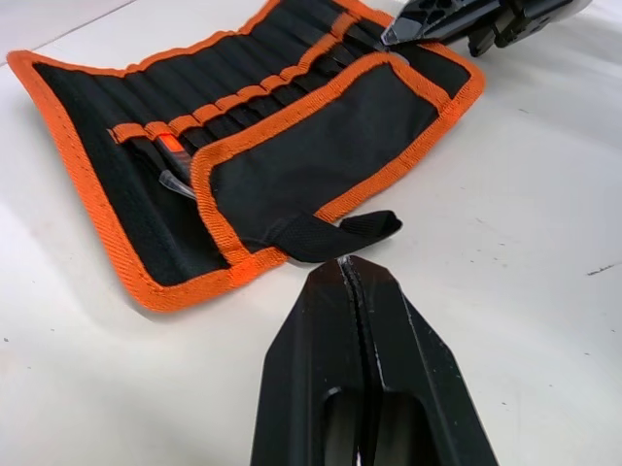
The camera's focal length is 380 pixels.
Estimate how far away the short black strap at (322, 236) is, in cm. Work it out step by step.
Actual size ≈ 5.4 cm
Endpoints: (266, 238), (391, 235)
Size in the image = √((391 - 266)² + (238 - 235)²) = 125 px
Depth = focal length × actual size / size in the image = 380 × 5.4 / 125 = 16.4 cm
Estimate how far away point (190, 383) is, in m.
0.131
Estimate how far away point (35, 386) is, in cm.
12.6
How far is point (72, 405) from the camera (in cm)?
12.4
